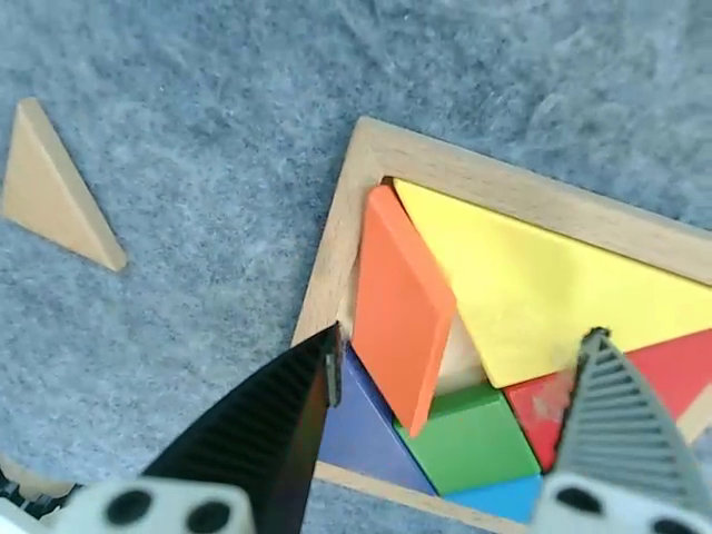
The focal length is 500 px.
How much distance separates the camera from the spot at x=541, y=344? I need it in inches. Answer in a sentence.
That's 5.5 inches.

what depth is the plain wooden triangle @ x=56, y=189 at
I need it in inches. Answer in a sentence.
The depth is 5.1 inches.

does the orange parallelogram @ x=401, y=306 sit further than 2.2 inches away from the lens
Yes.

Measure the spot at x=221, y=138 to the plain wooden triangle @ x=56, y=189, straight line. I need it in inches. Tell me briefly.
About 1.8 inches, straight-line.

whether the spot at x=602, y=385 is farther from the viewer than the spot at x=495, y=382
No.

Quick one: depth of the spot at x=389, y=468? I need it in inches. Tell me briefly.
6.5 inches or so.

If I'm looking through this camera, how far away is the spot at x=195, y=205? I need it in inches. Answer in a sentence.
Its depth is about 5.5 inches.

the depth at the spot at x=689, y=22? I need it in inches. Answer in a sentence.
I'd say 4.4 inches.

